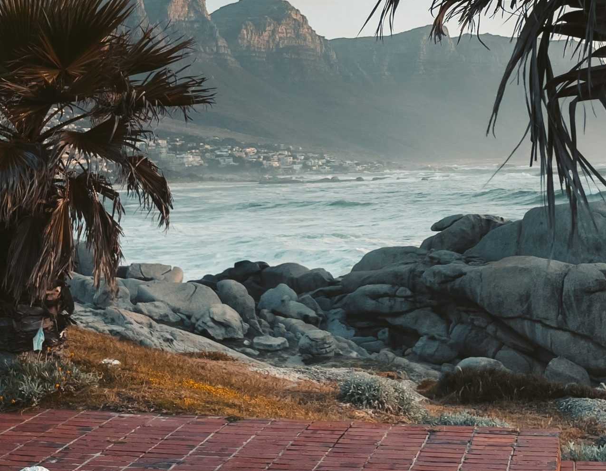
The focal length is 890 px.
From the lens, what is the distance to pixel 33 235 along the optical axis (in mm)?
7479

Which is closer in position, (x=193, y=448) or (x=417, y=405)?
(x=193, y=448)

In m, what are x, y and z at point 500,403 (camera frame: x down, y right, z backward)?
(2.19, 2.56, -11.59)

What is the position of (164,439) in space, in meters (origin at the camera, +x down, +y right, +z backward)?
(1.47, -1.00, -6.47)

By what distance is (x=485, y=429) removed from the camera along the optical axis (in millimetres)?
6665

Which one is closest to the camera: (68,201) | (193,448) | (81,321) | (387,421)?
(193,448)

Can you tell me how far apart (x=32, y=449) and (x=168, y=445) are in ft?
3.03

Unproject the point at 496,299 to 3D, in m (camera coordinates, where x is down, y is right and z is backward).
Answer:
(1.40, 4.27, -19.57)

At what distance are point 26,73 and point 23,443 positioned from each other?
289 centimetres

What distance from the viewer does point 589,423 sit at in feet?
33.4

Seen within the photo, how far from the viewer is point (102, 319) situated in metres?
17.3

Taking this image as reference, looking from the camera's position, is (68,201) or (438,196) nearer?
(68,201)

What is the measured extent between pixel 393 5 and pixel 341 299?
2107cm

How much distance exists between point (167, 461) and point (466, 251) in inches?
773

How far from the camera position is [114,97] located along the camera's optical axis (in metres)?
7.68

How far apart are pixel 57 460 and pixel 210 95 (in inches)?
143

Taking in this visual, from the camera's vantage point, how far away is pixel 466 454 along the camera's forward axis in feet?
19.7

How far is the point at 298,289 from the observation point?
25716 mm

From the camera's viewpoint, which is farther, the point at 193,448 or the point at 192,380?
the point at 192,380

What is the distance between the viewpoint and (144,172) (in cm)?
797

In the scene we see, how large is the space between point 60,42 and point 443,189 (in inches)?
2657

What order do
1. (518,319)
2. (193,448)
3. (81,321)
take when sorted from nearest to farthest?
1. (193,448)
2. (81,321)
3. (518,319)

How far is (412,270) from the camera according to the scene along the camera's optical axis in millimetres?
22165
